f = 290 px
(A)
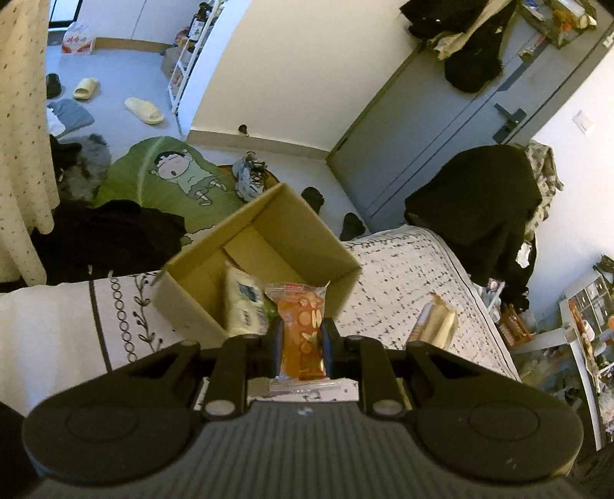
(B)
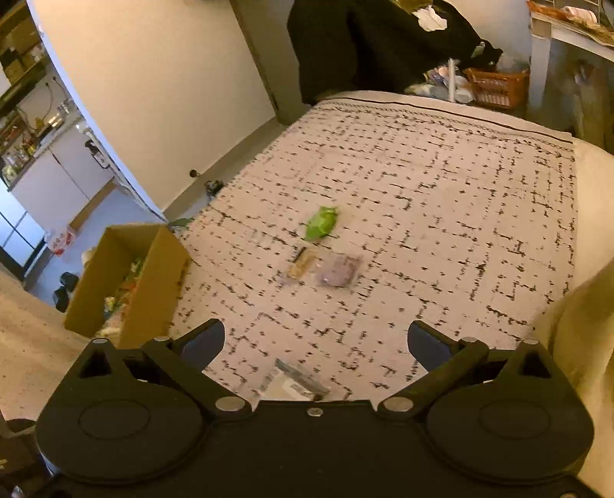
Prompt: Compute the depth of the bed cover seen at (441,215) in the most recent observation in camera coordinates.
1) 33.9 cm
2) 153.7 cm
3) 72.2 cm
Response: 1

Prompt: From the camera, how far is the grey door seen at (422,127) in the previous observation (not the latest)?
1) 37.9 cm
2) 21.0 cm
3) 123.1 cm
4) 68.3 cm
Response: 3

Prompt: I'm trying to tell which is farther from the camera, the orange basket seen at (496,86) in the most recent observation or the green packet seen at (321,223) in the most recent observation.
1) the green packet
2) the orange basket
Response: 2

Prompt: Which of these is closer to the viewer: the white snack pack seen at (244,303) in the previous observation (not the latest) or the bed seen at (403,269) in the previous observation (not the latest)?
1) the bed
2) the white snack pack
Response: 2

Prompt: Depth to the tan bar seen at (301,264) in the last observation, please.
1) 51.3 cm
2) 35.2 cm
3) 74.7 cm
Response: 2

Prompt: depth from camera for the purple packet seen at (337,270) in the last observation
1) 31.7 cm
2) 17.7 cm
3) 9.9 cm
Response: 1

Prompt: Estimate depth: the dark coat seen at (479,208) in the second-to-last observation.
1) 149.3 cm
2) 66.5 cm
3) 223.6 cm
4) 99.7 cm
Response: 2

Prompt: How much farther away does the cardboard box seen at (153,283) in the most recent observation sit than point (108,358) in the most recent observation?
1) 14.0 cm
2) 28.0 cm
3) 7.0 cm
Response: 2

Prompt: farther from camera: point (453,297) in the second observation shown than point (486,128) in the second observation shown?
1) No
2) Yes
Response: 1

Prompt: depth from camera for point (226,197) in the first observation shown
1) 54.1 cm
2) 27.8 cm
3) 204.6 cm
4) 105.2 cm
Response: 4

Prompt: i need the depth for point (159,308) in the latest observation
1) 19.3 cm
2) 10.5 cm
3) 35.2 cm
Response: 3

